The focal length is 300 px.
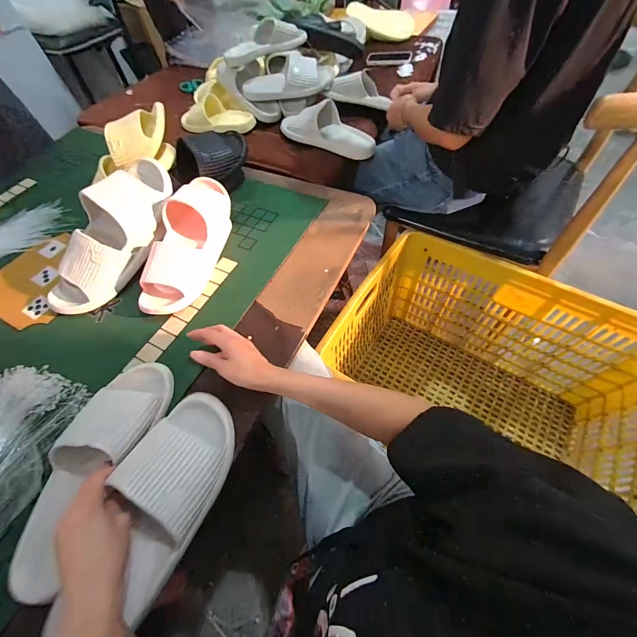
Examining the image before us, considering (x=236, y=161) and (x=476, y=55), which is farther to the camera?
(x=236, y=161)

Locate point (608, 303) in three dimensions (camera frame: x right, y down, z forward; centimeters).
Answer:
(60.1, -3.1, 61.2)

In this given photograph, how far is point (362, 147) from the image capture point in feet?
2.531

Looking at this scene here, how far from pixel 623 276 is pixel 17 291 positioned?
1884 millimetres

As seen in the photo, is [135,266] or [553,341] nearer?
[135,266]

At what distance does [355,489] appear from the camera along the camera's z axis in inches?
17.86

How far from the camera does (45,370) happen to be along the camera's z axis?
49.1 centimetres

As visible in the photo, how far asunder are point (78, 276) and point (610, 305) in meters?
1.055

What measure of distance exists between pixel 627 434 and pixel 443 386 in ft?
1.350

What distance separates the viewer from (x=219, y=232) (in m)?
0.596

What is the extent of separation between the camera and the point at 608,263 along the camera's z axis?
1.167 metres

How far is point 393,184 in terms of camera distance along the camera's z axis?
751mm

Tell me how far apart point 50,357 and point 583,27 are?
987 millimetres

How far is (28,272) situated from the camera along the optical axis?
64.2 cm

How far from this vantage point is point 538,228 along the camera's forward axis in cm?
87.4

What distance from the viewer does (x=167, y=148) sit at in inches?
25.41

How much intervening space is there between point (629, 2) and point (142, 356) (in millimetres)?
924

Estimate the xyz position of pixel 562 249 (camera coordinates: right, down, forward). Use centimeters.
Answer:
(50.5, -14.3, 61.3)

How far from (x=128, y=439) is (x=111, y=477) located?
0.056 metres

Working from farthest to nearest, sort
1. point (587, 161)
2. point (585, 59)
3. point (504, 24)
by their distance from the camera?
point (587, 161) > point (585, 59) > point (504, 24)

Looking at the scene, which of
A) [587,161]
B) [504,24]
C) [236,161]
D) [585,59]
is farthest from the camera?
[587,161]

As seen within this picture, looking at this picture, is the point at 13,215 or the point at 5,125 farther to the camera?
the point at 5,125

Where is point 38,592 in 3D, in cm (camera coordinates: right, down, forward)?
(-29.9, 29.3, 32.0)
